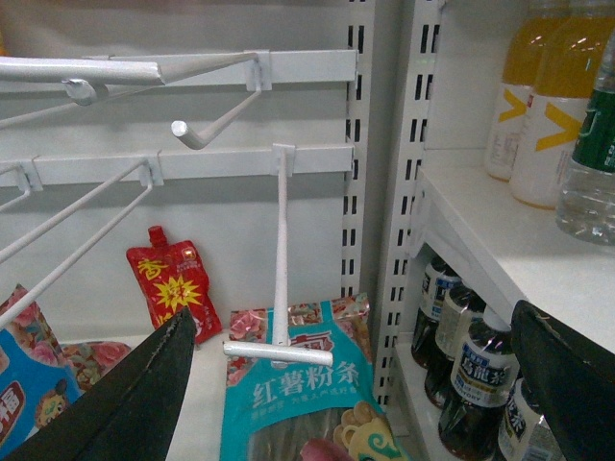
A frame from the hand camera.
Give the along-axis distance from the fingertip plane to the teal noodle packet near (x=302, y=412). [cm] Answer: 18 cm.
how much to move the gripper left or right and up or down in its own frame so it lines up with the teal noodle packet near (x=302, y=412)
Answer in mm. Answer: Left: 22 mm, down: 289 mm.
